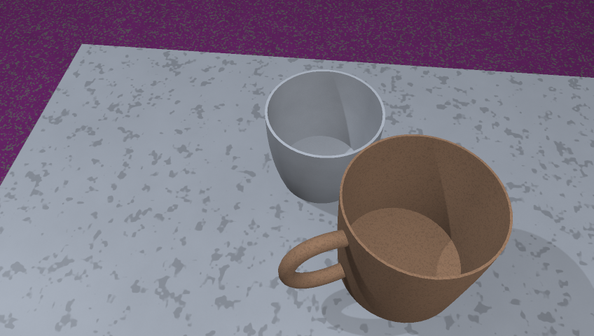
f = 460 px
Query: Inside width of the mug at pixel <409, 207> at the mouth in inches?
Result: Approximately 4 in.
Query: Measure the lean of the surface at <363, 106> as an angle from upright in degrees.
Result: Approximately 4°.
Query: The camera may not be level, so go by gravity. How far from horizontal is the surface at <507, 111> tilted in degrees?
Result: Approximately 0°.
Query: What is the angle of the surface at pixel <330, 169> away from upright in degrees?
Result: Approximately 2°.
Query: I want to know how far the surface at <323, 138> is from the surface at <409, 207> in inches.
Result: Approximately 4 in.
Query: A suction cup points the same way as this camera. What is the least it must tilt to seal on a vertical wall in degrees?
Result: Approximately 54°.
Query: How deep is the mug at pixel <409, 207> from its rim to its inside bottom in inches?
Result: Approximately 3 in.
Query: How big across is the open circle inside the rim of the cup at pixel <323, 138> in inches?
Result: Approximately 3 in.
